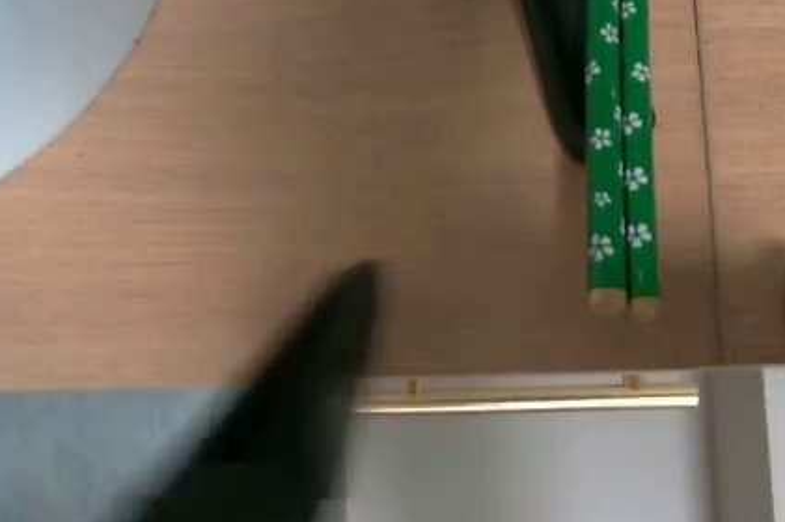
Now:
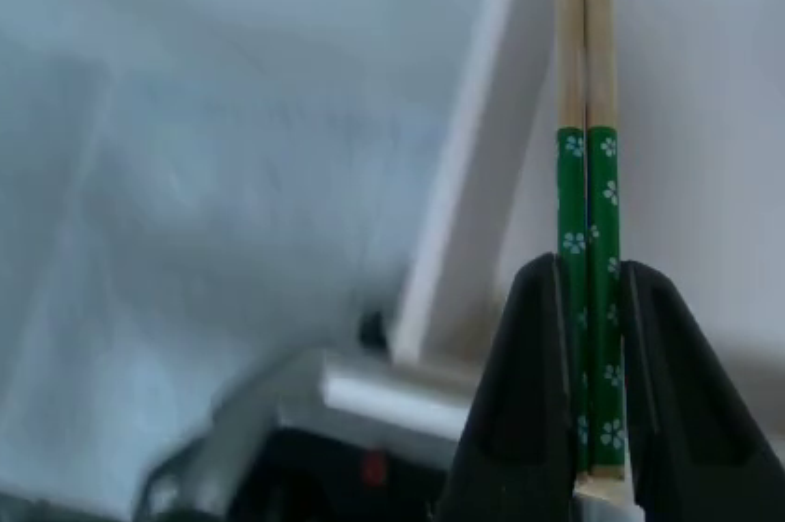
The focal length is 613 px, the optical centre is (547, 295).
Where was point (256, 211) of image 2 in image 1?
[59, 513]
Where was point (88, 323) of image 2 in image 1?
out of view
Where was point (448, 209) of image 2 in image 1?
out of view
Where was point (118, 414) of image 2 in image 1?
out of view
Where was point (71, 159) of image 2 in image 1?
out of view
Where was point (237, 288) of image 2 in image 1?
out of view
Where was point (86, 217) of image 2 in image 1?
out of view
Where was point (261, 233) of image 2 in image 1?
out of view
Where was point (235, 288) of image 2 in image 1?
out of view
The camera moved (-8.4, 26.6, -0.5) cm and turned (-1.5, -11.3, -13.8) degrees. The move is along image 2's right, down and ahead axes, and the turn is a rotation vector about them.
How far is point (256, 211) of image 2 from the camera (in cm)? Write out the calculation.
Same point in image 1: (59, 513)
Lens distortion: small
Corrected for the turn = (59, 513) rotated by (1.5, 11.3, 13.8) degrees = (204, 376)
Parallax in y = 376 - 211 = 165 px
Pixels from centre = 376 - 295 = 81 px
Depth = (focal length · move down - pixels from centre · move ahead) / parallax = (613 · 26.6 - 81 · (-0.5)) / 165 = (16305.8 - (-40.5)) / 165 = 16346.3 / 165 = 99.1 cm
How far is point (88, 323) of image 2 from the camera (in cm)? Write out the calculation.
Same point in image 1: out of view, so can't triangulate
Depth ≈ 105.5 cm
